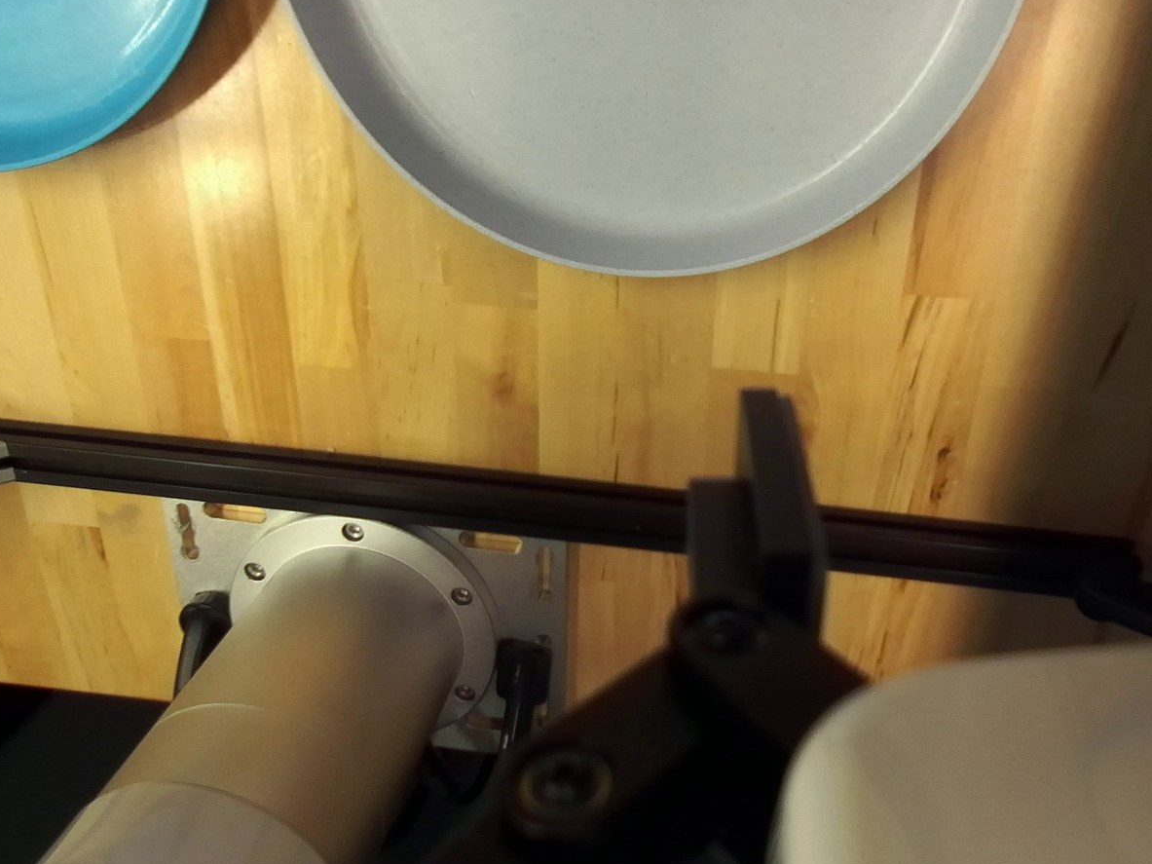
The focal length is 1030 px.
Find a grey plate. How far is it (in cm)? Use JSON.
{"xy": [641, 88], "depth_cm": 36.6}
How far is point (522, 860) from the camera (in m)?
0.09
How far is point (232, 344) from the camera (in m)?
0.44
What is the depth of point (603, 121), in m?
0.37
